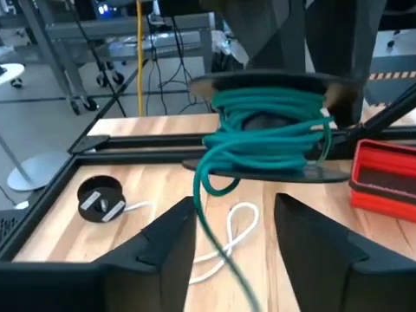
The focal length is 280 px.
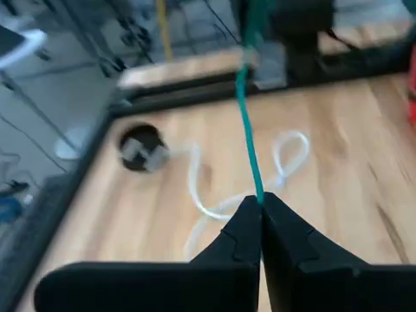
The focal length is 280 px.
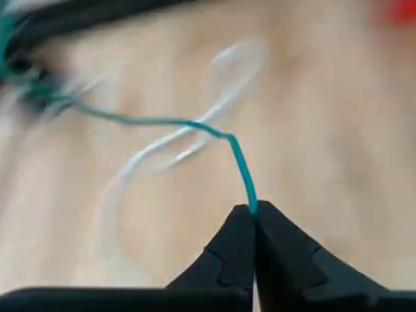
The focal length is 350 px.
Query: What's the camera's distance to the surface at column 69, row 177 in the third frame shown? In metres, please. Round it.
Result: 0.36 m.
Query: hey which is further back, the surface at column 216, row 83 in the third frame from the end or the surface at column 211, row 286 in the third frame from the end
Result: The surface at column 211, row 286 in the third frame from the end.
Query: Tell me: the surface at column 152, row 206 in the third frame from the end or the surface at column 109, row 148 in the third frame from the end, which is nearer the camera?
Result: The surface at column 152, row 206 in the third frame from the end.
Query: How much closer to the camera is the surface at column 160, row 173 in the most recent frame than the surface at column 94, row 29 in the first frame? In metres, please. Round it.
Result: 1.69 m.
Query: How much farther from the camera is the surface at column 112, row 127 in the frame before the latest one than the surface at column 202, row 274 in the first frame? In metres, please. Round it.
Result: 0.20 m.
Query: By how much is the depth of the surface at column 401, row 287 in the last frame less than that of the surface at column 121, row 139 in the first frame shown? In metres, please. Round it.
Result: 0.37 m.
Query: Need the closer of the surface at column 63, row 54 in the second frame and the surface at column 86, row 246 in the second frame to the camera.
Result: The surface at column 86, row 246 in the second frame.
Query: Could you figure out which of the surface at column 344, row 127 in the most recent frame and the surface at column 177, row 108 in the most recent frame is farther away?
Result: The surface at column 177, row 108 in the most recent frame.
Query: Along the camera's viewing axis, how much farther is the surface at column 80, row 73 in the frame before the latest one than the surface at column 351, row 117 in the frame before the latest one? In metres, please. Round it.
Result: 2.28 m.
